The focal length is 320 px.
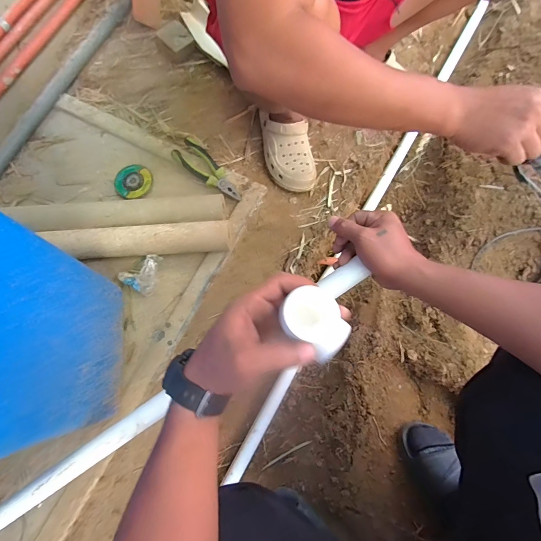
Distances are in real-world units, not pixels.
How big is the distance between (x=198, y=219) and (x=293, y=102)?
0.34m

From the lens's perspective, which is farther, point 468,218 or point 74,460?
point 468,218

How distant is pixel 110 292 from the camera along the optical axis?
0.61m

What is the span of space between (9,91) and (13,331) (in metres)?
0.72

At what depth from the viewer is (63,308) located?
1.509ft

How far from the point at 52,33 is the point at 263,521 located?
1.12 metres

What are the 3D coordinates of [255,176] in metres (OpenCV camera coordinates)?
(-0.038, -0.244, 0.836)

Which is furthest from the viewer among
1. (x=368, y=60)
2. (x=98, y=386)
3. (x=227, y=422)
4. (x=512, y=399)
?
(x=227, y=422)

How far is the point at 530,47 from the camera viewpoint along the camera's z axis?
0.97m

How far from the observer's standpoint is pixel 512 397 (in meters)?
0.41

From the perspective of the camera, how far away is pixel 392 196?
37.29 inches

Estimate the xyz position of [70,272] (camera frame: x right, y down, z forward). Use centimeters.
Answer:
(-30.6, 0.3, 49.7)

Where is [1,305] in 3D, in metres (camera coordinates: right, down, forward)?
(-0.297, 0.039, 0.357)

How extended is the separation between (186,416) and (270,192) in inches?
24.88

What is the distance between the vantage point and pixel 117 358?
23.70 inches

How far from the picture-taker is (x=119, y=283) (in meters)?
0.68

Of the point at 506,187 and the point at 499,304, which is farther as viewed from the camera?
the point at 506,187

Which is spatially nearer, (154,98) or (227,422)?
(227,422)

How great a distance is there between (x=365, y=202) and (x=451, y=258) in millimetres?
285

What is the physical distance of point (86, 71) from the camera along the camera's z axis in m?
0.87

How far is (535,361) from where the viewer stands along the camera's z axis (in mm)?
324

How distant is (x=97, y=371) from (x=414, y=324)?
0.66 m

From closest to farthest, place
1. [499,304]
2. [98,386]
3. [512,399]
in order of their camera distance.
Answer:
[499,304] < [512,399] < [98,386]
